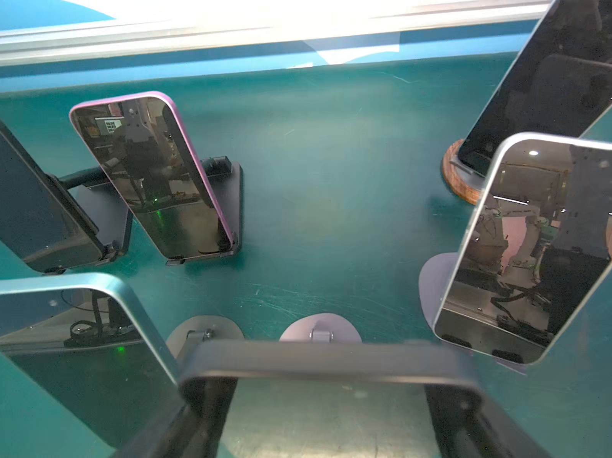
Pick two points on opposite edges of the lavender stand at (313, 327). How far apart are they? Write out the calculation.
Physical size ≈ 6.4 cm
Endpoints: (287, 327), (355, 328)
Size in pixels = √((355 − 287)² + (328 − 327)²) = 68 px
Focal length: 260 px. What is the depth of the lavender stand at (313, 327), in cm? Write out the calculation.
Distance = focal length × physical size ÷ size in pixels = 260 × 6.4 ÷ 68 = 24.5 cm
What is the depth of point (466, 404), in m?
0.07
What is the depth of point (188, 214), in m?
0.24
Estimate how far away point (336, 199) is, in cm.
30.4
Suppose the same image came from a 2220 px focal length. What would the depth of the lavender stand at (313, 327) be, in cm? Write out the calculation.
Distance = focal length × physical size ÷ size in pixels = 2220 × 6.4 ÷ 68 = 208.9 cm
